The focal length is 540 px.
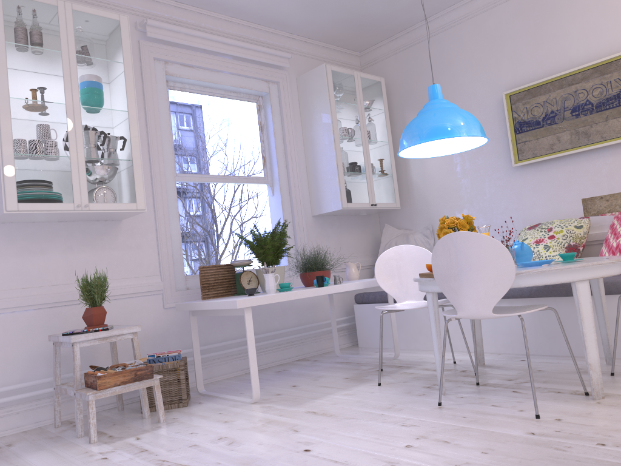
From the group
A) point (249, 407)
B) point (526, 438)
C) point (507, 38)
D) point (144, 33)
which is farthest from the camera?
point (507, 38)

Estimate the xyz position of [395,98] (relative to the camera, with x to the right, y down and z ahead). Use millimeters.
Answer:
(853, -1344, 5382)

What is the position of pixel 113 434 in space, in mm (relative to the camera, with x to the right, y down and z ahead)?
(-1039, 1061, 2831)

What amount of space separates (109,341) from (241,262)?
43.2 inches

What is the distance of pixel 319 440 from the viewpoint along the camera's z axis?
7.70 feet

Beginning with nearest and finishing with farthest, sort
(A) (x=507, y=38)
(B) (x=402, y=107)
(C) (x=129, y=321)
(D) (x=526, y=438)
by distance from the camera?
(D) (x=526, y=438)
(C) (x=129, y=321)
(A) (x=507, y=38)
(B) (x=402, y=107)

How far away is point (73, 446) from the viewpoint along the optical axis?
2700 millimetres

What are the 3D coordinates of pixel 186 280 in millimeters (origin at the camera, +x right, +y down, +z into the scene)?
(-938, 360, 4069)

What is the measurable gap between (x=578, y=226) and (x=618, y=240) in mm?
408

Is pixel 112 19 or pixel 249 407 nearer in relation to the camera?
pixel 249 407

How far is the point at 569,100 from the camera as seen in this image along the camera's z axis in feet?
13.4

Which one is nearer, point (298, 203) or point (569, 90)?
point (569, 90)

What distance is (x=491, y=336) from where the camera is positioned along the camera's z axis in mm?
3894

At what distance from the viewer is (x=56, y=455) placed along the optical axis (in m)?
2.57

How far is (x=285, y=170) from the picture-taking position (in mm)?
4872

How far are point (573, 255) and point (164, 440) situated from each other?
90.0 inches

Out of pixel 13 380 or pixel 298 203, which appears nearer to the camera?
pixel 13 380

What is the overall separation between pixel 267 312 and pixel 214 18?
2477mm

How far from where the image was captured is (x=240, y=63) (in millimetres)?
4618

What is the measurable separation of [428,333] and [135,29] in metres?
3.24

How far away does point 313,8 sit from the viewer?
454 cm

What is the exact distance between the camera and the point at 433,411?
2591 millimetres

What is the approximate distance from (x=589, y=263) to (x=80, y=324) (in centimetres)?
299
